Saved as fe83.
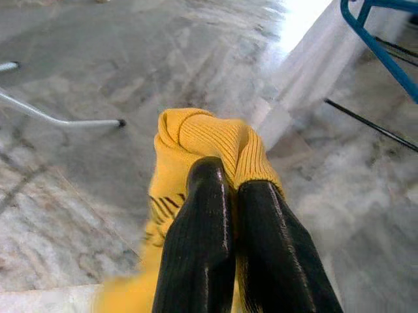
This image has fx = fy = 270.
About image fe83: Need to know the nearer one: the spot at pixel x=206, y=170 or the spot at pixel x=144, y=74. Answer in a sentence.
The spot at pixel x=206, y=170 is closest.

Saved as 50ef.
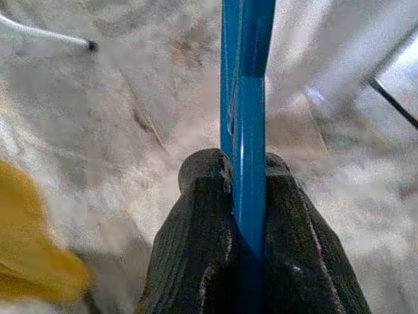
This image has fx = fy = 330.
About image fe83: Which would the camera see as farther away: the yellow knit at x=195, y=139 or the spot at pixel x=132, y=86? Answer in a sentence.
It would be the spot at pixel x=132, y=86.

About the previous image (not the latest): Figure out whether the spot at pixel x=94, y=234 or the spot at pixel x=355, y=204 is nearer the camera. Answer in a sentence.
It looks like the spot at pixel x=94, y=234 is nearer.

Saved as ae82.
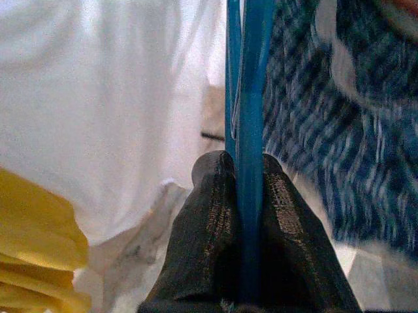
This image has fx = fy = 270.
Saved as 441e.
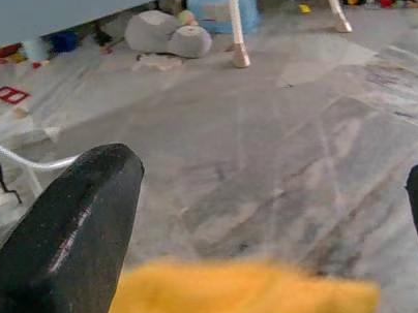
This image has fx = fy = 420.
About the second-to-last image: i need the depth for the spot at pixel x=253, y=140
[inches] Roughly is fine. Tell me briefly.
Close to 3 inches.

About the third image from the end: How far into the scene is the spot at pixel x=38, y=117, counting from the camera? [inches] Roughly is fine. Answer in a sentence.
It's roughly 33 inches from the lens.

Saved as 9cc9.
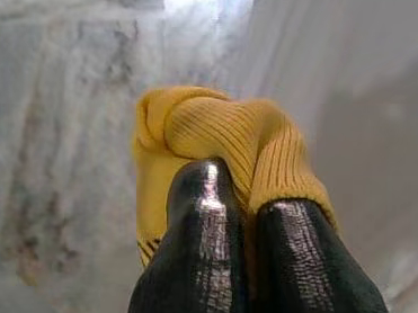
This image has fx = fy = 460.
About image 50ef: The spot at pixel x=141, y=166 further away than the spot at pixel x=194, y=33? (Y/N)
N

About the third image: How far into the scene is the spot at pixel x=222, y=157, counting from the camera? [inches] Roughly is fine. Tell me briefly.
Maybe 3 inches.

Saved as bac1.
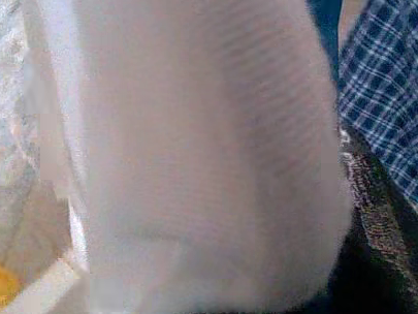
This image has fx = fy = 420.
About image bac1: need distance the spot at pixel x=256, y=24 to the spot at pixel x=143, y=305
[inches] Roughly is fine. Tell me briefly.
Roughly 2 inches.

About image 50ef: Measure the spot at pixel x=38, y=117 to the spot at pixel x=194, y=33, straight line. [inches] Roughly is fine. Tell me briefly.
About 21 inches.

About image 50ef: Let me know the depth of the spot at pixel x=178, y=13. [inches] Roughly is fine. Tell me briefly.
Roughly 42 inches from the viewpoint.

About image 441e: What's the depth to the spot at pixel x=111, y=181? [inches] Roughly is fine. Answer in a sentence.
That's 3 inches.

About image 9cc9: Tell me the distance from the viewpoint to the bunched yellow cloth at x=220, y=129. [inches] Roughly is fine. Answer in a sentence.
The bunched yellow cloth at x=220, y=129 sits about 4 inches away.

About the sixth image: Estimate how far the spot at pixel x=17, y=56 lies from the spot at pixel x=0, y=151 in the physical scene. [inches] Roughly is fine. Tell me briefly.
Estimated: 8 inches.

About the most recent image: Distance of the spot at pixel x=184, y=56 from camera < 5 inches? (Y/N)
Y

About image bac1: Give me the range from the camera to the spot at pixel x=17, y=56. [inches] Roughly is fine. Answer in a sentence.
I'd estimate 34 inches.

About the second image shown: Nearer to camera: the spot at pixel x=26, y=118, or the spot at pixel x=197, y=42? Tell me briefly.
The spot at pixel x=26, y=118.

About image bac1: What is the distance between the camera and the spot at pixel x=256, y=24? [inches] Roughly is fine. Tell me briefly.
Somewhere near 3 inches.

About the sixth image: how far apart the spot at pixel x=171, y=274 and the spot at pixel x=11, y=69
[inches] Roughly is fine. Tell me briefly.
35 inches

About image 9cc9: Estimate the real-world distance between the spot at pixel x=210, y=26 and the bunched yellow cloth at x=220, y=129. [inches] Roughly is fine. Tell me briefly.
Estimated: 46 inches.

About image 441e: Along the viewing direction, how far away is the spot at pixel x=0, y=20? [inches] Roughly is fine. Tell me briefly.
Close to 13 inches.

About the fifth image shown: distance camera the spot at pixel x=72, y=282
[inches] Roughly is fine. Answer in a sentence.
The camera is 31 inches from the spot at pixel x=72, y=282.

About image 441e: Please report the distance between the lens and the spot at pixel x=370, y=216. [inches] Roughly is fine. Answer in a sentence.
It's roughly 40 inches from the lens.

